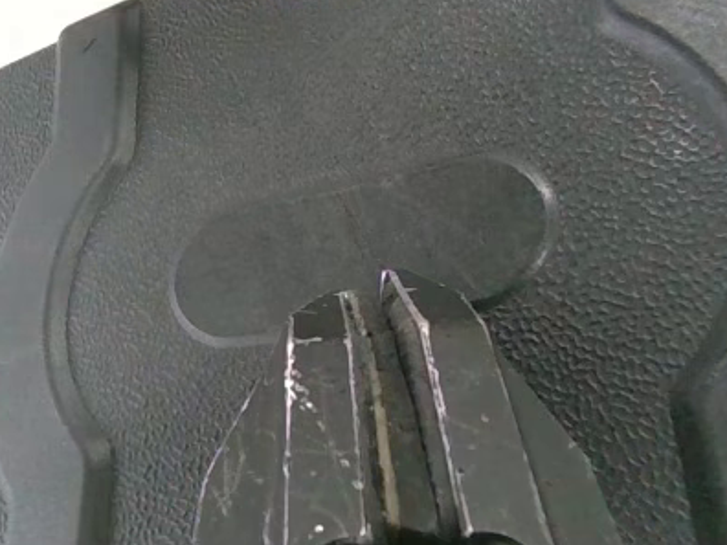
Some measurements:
Question: Depth to the spot at pixel (342, 142), please. Answer in centimetres. Digits only.
Answer: 13

Question: I'd like the distance from the camera to the spot at pixel (663, 529). Answer in centimetres. Digits only.
Answer: 9

Question: Check whether the distance from the camera to the spot at pixel (177, 312) exceeds 24 cm. Write 1 for yes and 0 for no.
Answer: 0

Question: what depth is the spot at pixel (718, 68) at
Answer in centimetres. Digits only.
Answer: 11

Question: Say the depth of the spot at pixel (659, 129). Answer in centimetres. Digits only.
Answer: 11

